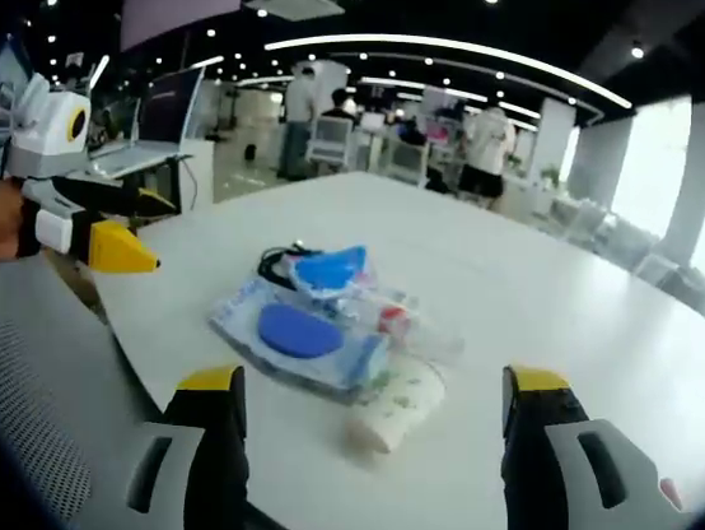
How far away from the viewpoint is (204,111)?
4.057 m

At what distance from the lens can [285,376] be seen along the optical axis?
0.881 ft

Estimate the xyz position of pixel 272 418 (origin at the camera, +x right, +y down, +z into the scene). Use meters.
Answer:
(-0.078, 0.147, 0.221)

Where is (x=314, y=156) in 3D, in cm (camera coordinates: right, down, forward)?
(-44.4, -124.0, 290.5)

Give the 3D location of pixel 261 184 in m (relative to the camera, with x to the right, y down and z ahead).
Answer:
(-1.261, -1.092, 3.449)

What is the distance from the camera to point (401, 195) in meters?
0.998

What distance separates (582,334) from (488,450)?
0.353 metres

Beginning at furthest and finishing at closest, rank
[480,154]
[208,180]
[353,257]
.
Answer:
[480,154]
[208,180]
[353,257]

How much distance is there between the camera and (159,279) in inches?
14.12

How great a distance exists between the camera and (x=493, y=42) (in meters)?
2.603

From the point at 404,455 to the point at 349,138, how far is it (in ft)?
9.886

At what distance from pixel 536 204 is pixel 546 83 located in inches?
122.86

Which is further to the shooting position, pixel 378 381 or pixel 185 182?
pixel 185 182

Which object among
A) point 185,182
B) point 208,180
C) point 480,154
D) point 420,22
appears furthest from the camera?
point 420,22

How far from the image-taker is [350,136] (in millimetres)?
2773

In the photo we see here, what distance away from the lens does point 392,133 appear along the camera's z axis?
3.383 m

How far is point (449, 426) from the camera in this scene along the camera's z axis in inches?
9.15

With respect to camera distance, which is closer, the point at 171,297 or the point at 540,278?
the point at 171,297

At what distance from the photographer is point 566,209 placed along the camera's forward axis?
2.420 metres

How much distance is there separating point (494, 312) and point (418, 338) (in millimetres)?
192

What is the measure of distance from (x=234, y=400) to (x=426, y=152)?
2.640m

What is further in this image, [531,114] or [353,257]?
[531,114]

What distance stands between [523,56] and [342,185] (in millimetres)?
3942
